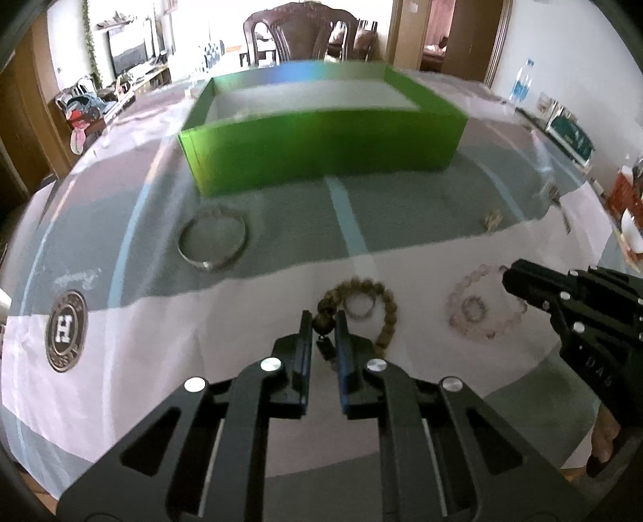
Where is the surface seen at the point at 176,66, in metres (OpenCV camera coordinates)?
(-2.636, -3.422, 2.897)

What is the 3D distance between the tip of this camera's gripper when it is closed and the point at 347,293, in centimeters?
3.7

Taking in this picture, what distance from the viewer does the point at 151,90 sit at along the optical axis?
257.7cm

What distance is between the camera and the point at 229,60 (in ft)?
11.276

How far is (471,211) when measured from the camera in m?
0.217

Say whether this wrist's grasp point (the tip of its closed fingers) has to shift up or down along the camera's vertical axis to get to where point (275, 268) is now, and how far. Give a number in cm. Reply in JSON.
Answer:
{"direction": "up", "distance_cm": 2.6}

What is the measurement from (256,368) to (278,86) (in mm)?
369

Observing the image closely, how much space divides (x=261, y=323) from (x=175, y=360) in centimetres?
6.5

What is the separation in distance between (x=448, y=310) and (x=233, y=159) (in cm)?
20.3

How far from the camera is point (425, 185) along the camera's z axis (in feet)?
0.765

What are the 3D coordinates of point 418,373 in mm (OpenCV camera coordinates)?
(60, 74, 133)

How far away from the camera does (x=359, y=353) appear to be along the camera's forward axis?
0.089 meters

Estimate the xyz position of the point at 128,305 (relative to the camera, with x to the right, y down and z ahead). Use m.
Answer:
(-0.150, 0.039, 0.145)

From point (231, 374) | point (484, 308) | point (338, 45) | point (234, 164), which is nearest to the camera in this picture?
point (231, 374)

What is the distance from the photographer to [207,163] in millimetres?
179

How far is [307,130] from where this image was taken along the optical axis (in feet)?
0.591

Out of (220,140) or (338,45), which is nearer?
(220,140)

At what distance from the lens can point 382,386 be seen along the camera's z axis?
69mm

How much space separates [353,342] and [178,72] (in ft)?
16.955

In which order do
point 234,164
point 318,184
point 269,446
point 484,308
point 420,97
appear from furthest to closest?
point 420,97, point 318,184, point 234,164, point 484,308, point 269,446

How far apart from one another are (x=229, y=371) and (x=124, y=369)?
8.5 cm

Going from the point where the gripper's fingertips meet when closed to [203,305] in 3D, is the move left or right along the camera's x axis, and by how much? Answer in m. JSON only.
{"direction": "left", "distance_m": 0.079}

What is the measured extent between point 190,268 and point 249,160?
100 millimetres

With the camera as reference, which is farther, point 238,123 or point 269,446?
point 238,123

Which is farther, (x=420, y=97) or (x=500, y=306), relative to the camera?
(x=420, y=97)

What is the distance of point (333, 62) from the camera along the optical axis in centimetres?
29.0

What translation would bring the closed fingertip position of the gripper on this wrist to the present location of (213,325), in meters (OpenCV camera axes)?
(-0.070, 0.011, 0.014)
